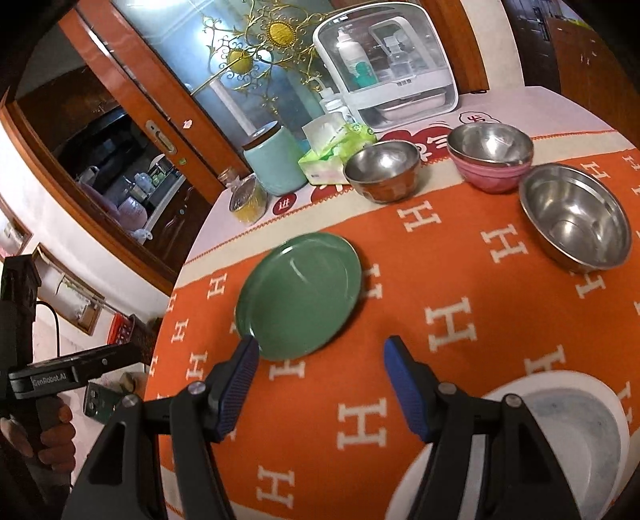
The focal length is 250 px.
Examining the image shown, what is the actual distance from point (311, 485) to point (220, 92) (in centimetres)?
73.1

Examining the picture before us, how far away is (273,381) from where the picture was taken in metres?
0.251

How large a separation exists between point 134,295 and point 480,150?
1.708 metres

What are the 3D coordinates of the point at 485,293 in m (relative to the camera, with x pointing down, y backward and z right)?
(0.017, -0.196, 0.157)

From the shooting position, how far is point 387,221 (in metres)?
0.309

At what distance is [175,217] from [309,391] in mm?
1542

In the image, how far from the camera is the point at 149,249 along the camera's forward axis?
3.607 feet

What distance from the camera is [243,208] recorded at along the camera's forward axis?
1.472 ft

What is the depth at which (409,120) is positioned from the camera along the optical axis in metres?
0.439

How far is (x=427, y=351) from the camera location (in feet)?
0.646

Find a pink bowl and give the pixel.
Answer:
[490, 156]

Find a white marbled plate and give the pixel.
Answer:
(568, 424)

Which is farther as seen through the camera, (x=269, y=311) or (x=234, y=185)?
(x=234, y=185)

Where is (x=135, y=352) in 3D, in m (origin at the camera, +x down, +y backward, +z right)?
(0.064, -0.153, -0.155)

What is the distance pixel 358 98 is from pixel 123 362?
1.821ft

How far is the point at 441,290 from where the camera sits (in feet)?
0.728

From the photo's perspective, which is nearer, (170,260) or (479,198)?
(479,198)

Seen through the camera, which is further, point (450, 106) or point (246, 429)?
point (450, 106)

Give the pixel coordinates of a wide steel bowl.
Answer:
(574, 218)

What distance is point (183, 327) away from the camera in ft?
1.295
